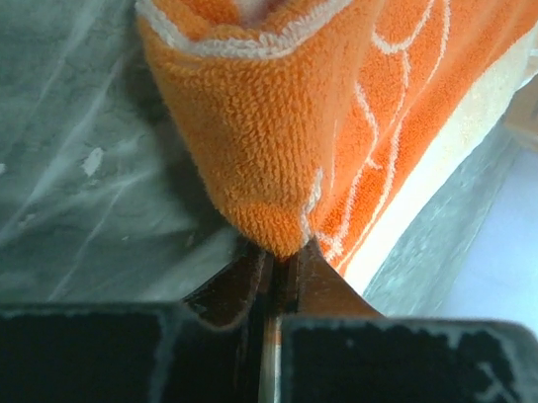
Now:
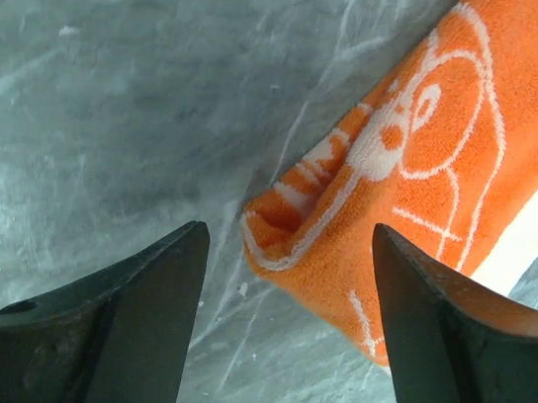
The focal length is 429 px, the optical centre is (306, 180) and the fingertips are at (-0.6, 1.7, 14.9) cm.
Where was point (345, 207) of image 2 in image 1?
[359, 2]
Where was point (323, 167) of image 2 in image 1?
out of view
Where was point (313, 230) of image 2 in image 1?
[321, 10]
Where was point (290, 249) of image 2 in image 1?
[276, 26]
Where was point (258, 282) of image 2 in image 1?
[124, 152]
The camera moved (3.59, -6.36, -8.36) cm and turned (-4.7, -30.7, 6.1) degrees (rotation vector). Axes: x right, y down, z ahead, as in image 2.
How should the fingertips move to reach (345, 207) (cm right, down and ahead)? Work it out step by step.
In image 1: (359, 2)
Lens distortion: small
Corrected for the turn = (359, 2) rotated by (4.7, 30.7, -6.1) degrees = (617, -113)
Disparity in y = -113 - 207 = -320 px
Pixels from centre = -113 - 180 = -293 px
Depth = (focal length * move down - pixels from centre * move ahead) / disparity = (429 * (-6.36) - (-293) * (-8.36)) / (-320) = (-2728.44 - 2449.48) / (-320) = -5177.92 / (-320) = 16.2 cm
Right of the camera = (x - centre x) * depth / focal length = (345 - 306) * 16.2 / 429 = 1.5 cm
Down from the camera = (y - centre y) * depth / focal length = (207 - 180) * 16.2 / 429 = 1.0 cm
From the fingertips = (right, down, depth) - fingertips = (1.5, 1.0, 16.2) - (-0.6, 1.7, 14.9) = (2.1, -0.7, 1.3) cm
Is that point where the fingertips would close? maybe
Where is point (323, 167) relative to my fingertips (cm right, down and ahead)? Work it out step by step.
In image 1: out of view, so can't triangulate
Estimated depth ~ 17.6 cm
Right of the camera = (x - centre x) * depth / focal length = (323 - 306) * 17.6 / 429 = 0.7 cm
Down from the camera = (y - centre y) * depth / focal length = (167 - 180) * 17.6 / 429 = -0.5 cm
From the fingertips = (right, down, depth) - fingertips = (0.7, -0.5, 17.6) - (-0.6, 1.7, 14.9) = (1.3, -2.2, 2.7) cm
Is that point where the fingertips would close? no
